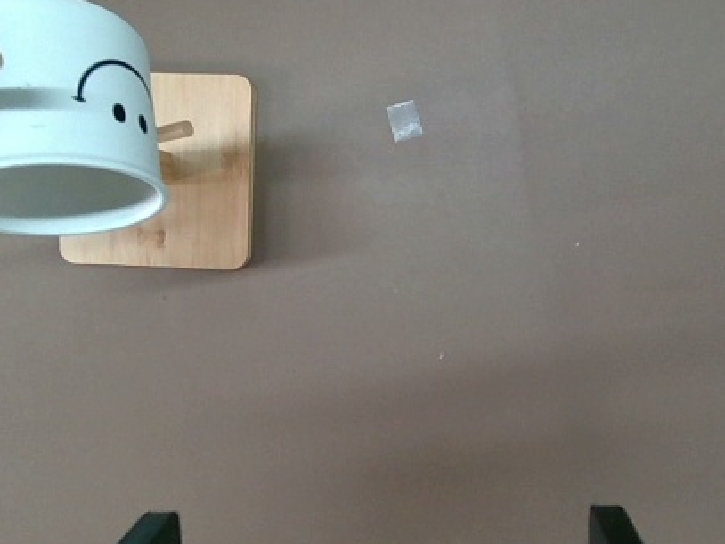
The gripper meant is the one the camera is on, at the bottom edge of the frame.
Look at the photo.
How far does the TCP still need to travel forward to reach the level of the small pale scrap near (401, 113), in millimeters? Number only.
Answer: 419
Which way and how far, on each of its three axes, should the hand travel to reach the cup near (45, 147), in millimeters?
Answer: 151 left, 99 up, 129 forward
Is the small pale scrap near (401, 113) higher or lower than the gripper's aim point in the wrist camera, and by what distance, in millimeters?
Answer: 149 up
